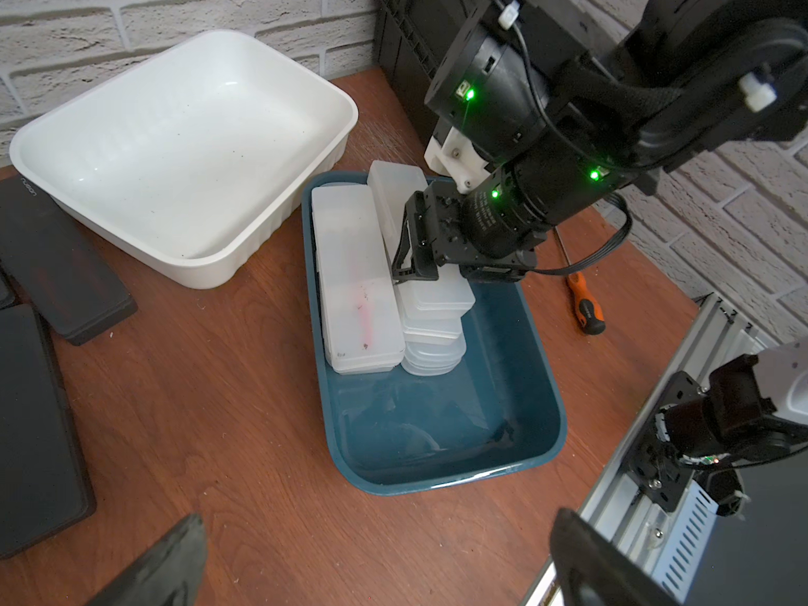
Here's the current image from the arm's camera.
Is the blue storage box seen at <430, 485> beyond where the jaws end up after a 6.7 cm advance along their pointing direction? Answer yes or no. Yes
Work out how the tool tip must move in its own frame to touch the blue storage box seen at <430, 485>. Move 4.4 cm to the right, 17.9 cm down and 15.8 cm forward.
